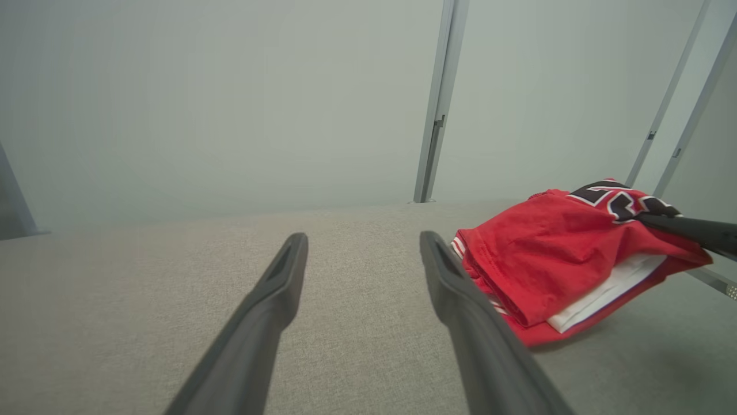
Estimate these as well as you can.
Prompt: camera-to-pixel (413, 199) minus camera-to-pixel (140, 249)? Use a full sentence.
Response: Along the optical axis, pixel (413, 199) is offset behind pixel (140, 249) by 21.9 in.

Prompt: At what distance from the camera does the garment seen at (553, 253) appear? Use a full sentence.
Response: The picture puts the garment seen at (553, 253) at a depth of 10.5 in.

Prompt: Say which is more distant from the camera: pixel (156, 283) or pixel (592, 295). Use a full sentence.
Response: Between pixel (156, 283) and pixel (592, 295), the object deeper in the scene is pixel (156, 283).

